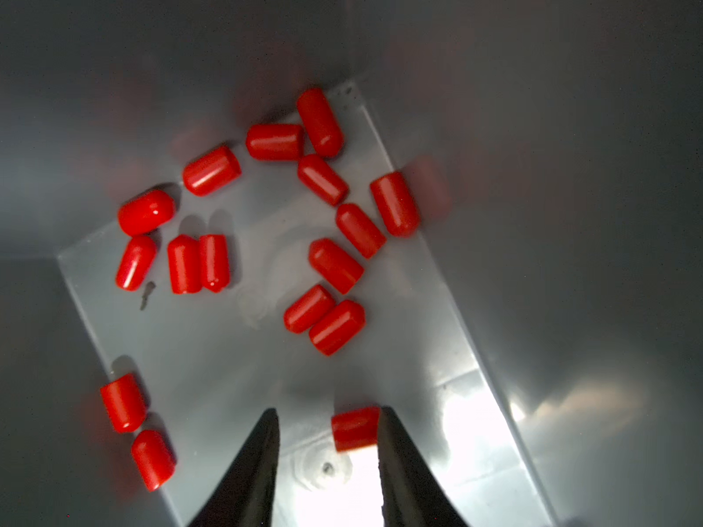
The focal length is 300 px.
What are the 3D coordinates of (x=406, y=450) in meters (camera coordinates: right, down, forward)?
(0.014, 0.044, 0.077)

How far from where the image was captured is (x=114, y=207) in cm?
10.0

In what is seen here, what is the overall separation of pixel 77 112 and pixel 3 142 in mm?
16

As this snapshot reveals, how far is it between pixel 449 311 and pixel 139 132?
108mm

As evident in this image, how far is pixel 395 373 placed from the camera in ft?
0.356

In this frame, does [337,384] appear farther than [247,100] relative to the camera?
Yes

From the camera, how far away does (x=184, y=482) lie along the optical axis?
11.3 cm

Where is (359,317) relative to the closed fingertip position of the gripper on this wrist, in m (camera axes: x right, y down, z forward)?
(0.009, -0.033, 0.005)

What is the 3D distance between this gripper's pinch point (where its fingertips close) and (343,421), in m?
0.012

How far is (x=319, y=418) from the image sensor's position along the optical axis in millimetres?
110

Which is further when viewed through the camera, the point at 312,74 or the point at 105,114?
the point at 312,74

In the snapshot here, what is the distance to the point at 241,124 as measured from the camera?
0.312 feet

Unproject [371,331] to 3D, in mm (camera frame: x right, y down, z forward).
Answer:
(7, 23, 108)

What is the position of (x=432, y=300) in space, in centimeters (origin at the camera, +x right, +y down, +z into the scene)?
(2.8, 1.2, 10.7)

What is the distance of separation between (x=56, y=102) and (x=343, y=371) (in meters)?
0.104

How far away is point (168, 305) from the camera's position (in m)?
0.109

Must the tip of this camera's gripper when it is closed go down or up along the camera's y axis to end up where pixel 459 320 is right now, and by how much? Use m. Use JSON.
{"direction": "up", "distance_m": 0.031}

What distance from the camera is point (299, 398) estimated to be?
0.110m

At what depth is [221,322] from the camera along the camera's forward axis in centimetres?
10.9

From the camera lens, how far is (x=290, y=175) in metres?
0.106

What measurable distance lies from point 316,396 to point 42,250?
0.113 meters

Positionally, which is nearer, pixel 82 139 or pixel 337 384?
pixel 82 139

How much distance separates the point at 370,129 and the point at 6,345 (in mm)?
135

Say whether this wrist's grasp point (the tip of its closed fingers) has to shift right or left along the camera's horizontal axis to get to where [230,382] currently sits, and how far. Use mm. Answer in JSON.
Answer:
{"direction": "left", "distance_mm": 40}

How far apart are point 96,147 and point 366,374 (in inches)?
4.10
